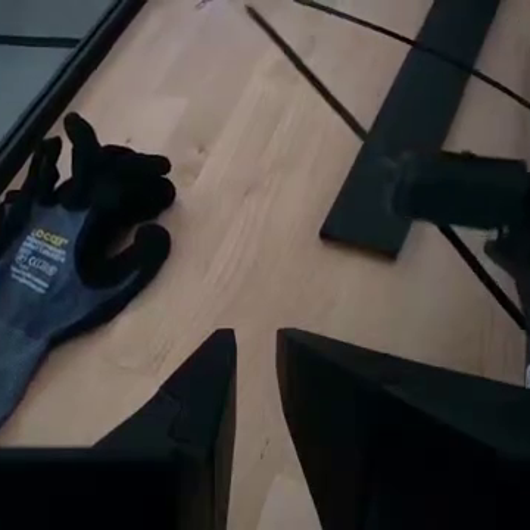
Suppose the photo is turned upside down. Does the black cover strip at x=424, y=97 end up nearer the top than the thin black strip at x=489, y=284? no
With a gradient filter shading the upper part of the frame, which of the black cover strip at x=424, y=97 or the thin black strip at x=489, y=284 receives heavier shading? the black cover strip
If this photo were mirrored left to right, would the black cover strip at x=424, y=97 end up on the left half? yes
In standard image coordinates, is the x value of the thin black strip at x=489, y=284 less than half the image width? no
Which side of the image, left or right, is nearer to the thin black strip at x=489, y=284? right
